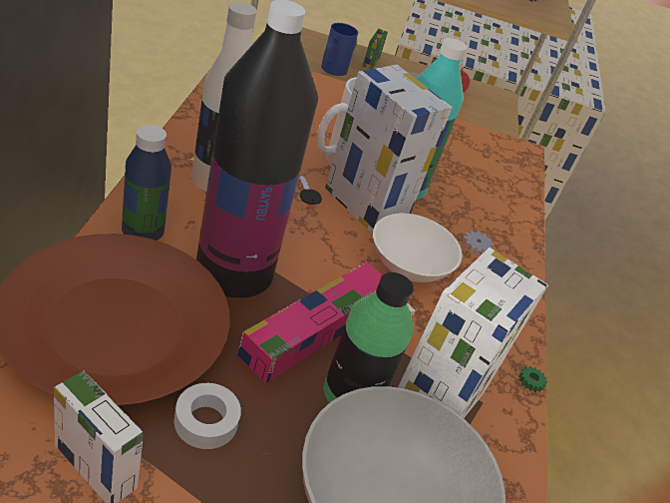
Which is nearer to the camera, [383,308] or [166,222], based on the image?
[383,308]

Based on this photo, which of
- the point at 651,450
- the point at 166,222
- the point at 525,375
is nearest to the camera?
the point at 525,375

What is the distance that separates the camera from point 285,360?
72.2cm

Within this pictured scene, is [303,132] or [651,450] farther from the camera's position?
[651,450]

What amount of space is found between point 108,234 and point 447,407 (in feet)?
1.298

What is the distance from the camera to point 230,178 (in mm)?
698

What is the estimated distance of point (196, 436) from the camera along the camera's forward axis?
0.640m

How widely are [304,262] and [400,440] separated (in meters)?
0.256

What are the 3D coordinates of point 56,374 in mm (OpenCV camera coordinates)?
(-249, 110, 657)

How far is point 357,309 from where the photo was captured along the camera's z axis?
26.02 inches

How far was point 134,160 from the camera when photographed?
30.02 inches

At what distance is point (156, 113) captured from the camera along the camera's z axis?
2.523 m

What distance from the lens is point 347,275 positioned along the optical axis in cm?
80.8

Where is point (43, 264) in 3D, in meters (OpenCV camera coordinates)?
(-0.294, 0.014, 0.740)

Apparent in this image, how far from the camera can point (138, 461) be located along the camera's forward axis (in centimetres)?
58.1

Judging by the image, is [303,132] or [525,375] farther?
[525,375]

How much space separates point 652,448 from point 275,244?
1.550 metres

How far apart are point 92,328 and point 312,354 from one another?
220 millimetres

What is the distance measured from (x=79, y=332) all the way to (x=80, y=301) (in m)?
0.041

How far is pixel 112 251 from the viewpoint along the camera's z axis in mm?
780

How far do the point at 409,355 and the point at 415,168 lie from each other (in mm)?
235

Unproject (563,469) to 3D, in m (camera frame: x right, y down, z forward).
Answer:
(0.557, 0.531, 1.811)

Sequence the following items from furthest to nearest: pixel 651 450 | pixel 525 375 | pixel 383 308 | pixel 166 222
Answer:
pixel 651 450, pixel 166 222, pixel 525 375, pixel 383 308
